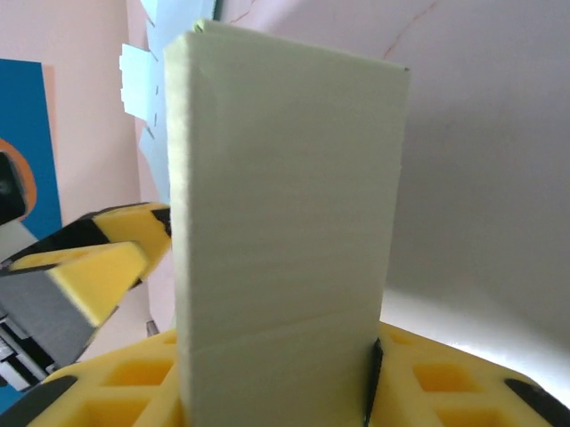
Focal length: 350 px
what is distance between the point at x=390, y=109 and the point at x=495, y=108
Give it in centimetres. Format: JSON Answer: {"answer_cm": 5.1}
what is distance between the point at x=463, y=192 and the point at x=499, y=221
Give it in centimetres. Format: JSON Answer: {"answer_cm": 1.3}
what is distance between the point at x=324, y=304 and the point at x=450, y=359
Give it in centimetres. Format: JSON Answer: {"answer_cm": 2.8}
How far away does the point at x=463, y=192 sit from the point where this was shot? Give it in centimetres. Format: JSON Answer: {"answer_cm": 10.8}
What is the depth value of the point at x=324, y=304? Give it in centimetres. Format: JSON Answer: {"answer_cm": 6.9}
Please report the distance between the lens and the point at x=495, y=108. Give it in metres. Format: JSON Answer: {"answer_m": 0.098}
